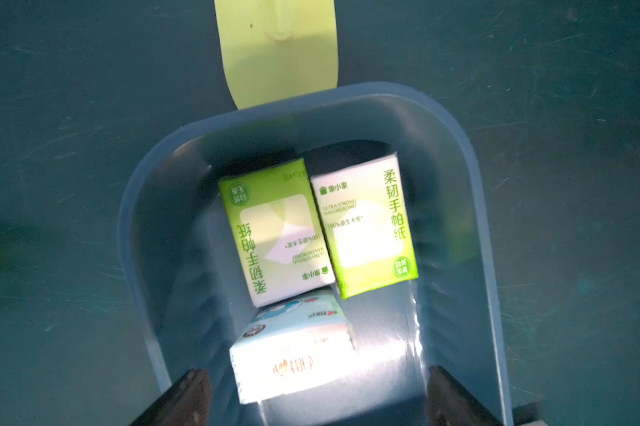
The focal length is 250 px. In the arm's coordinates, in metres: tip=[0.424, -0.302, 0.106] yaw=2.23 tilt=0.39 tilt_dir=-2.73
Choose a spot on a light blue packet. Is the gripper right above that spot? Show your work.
Light blue packet: pixel (293, 357)
Where the gripper would land: (314, 340)
Error right in the picture ≈ -0.009 m
Error up in the picture ≈ -0.007 m
Picture right, in the arm's axes = (cos(yaw), sin(yaw)) = (cos(2.23), sin(2.23)) = (-0.612, 0.790)
Picture up, in the arm's axes = (-sin(yaw), cos(yaw)) = (-0.790, -0.612)
Move = error right × picture right + error up × picture up = -0.009 × (-0.612, 0.790) + (-0.007) × (-0.790, -0.612) = (0.011, -0.003) m
New position = tip + move = (0.424, -0.302) + (0.011, -0.003) = (0.435, -0.305) m
Length of the move = √(0.011² + (-0.003)²) = 0.011 m
Lined up (within 0.02 m)? 0.011 < 0.02, so yes
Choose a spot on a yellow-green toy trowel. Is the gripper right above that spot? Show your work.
Yellow-green toy trowel: pixel (278, 41)
Where the gripper would land: (314, 340)
Error right in the picture ≈ -0.016 m
Error up in the picture ≈ 0.147 m
Picture right, in the arm's axes = (cos(yaw), sin(yaw)) = (cos(2.23), sin(2.23)) = (-0.612, 0.790)
Picture up, in the arm's axes = (-sin(yaw), cos(yaw)) = (-0.790, -0.612)
Move = error right × picture right + error up × picture up = -0.016 × (-0.612, 0.790) + 0.147 × (-0.790, -0.612) = (-0.106, -0.103) m
New position = tip + move = (0.424, -0.302) + (-0.106, -0.103) = (0.318, -0.405) m
Length of the move = √((-0.106)² + (-0.103)²) = 0.148 m
Lined up (within 0.02 m)? 0.148 ≥ 0.02, so no
